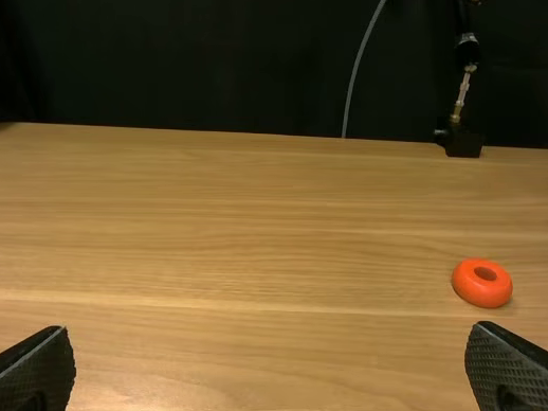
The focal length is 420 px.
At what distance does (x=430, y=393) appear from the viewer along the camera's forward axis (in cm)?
25.6

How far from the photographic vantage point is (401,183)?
499mm

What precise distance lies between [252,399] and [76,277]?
6.87 inches

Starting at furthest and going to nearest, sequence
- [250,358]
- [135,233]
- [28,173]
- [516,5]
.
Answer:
1. [516,5]
2. [28,173]
3. [135,233]
4. [250,358]

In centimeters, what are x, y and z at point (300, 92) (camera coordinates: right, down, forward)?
(4.4, -18.7, 68.7)

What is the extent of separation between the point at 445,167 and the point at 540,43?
0.297 metres

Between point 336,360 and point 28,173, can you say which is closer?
point 336,360

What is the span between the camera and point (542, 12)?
0.626 metres

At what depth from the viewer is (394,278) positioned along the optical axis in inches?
13.75

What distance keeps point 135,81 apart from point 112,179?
27.4cm

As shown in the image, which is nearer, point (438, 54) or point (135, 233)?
point (135, 233)

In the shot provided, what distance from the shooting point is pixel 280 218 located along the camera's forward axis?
0.417 meters

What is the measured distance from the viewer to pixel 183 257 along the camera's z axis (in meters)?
0.354

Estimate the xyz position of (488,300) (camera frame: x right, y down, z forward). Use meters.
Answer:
(0.162, 0.072, 0.316)

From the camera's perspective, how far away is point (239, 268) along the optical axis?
348 mm

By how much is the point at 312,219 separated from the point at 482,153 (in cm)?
32.9

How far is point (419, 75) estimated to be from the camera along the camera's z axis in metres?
0.670

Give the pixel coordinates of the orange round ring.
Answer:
(477, 295)
